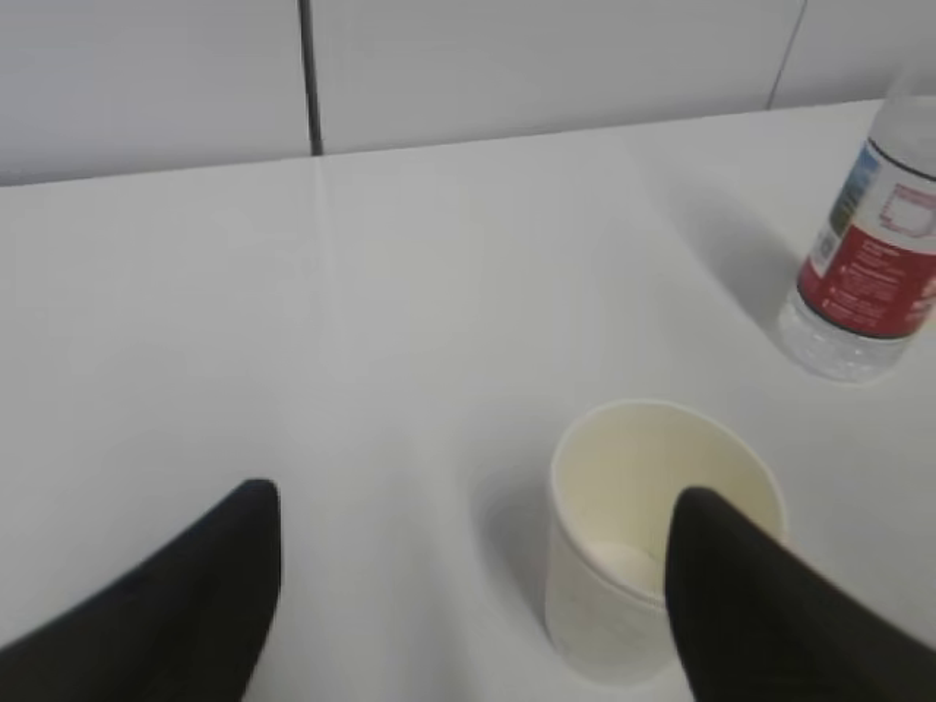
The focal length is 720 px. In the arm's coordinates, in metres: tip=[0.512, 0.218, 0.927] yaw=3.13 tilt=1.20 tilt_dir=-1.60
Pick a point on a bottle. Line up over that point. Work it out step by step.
Bottle: at (873, 249)
Spot straight below the gripper: below the picture
Gap right in the picture ~ 0.176 m
Gap up in the picture ~ 0.191 m
Picture right, in the arm's axes = (cos(yaw), sin(yaw)) = (cos(3.13), sin(3.13)) = (-1.000, 0.012)
Picture up, in the arm's axes = (-sin(yaw), cos(yaw)) = (-0.012, -1.000)
Move = gap right * picture right + gap up * picture up = 0.176 * (-1.000, 0.012) + 0.191 * (-0.012, -1.000) = (-0.178, -0.189) m
Goal = tip + move = (0.512, 0.218) + (-0.178, -0.189) = (0.334, 0.029) m
Length of the move = sqrt((-0.178)**2 + (-0.189)**2) = 0.260 m
Lined up before the move (within 0.02 m)? 0.260 >= 0.02, so no
